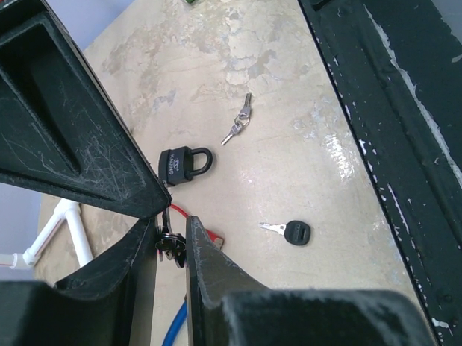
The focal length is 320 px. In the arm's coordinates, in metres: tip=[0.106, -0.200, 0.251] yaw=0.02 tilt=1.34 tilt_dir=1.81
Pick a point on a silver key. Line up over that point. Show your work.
Silver key: pixel (238, 125)
Where the gripper would land: (172, 222)
Offset right in the picture ≈ -0.103 m (as if seen from straight overhead; perspective puts the point's pixel right of the landing spot)
Offset up in the picture ≈ 0.199 m
Picture right, in the arm's axes = (cos(yaw), sin(yaw)) = (cos(0.02), sin(0.02)) = (1.000, 0.020)
Picture up, in the arm's axes = (-sin(yaw), cos(yaw)) = (-0.020, 1.000)
Move = offset right * picture right + offset up * picture up = -0.103 * (1.000, 0.020) + 0.199 * (-0.020, 1.000) = (-0.107, 0.197) m
Target = tip + move = (0.106, -0.200) + (-0.107, 0.197) = (-0.001, -0.003) m
Distance to move = sqrt((-0.107)^2 + 0.197^2) = 0.224 m
Lined up to begin with (within 0.02 m)? 0.224 >= 0.02, so no
